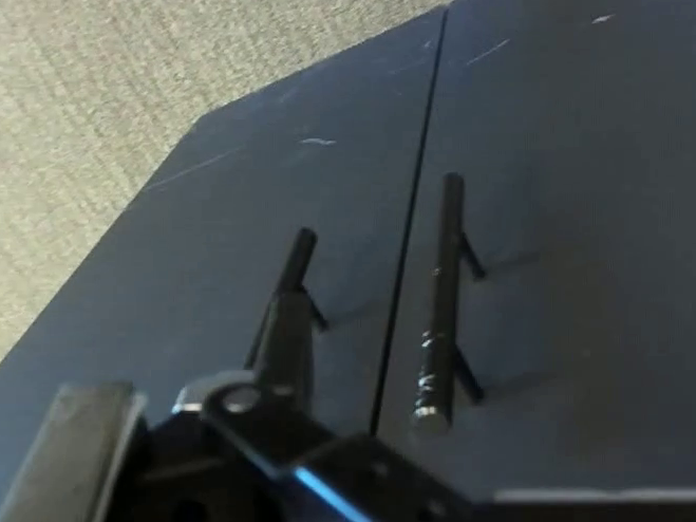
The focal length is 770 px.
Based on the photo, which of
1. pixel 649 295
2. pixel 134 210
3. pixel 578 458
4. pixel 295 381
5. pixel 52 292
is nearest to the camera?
pixel 295 381

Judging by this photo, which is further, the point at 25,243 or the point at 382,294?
the point at 25,243

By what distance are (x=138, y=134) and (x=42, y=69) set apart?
142 millimetres

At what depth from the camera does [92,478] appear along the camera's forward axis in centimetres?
9.9

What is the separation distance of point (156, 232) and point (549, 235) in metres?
0.379

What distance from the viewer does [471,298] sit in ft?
1.098

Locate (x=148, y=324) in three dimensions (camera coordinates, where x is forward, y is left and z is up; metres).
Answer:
(0.486, 0.122, -0.039)

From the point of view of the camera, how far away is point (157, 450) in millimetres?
114

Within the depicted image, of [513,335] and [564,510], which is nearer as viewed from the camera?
[564,510]

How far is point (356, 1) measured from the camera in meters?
0.910

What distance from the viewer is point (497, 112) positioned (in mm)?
496

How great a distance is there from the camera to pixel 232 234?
21.54 inches

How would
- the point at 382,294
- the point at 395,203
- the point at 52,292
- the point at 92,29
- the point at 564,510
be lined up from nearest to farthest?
the point at 564,510 → the point at 382,294 → the point at 395,203 → the point at 92,29 → the point at 52,292

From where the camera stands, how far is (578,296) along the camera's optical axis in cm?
29.7

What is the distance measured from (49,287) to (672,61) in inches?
40.52

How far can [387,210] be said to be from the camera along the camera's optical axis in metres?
0.454

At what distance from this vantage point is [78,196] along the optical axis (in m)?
1.120

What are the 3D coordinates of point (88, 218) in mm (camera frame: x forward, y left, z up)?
(1137, 372, 62)

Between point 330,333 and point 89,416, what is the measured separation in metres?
0.262

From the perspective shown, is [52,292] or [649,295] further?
[52,292]

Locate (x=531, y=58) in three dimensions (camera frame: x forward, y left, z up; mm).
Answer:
(545, -132, 145)

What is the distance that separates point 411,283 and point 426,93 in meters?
0.268

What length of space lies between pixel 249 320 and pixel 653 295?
0.726ft
